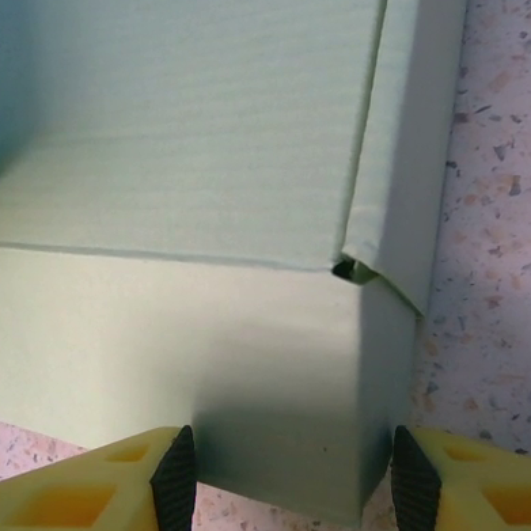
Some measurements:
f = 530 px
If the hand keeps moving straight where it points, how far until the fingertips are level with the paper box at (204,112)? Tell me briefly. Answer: 0.038 meters or so.
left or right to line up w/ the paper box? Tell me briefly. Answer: Should be left.
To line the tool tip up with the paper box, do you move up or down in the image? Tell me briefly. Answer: Go up.
